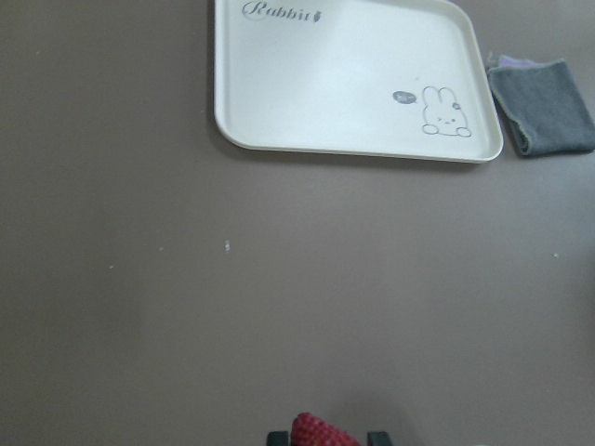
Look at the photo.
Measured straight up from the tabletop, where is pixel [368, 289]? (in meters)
Roughly 0.000 m

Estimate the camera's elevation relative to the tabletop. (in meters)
Roughly 0.340 m

